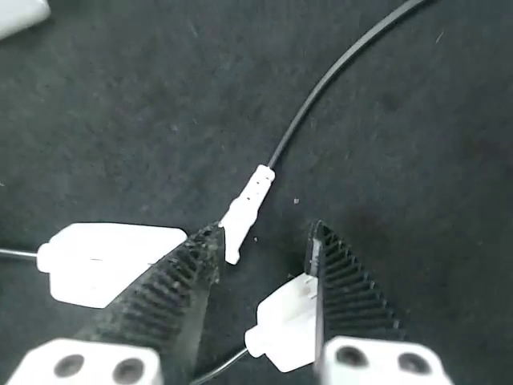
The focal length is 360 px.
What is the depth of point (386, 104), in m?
0.150
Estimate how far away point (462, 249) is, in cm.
16.2
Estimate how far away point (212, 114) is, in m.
0.150
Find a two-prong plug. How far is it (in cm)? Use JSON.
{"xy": [247, 210], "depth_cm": 15.0}
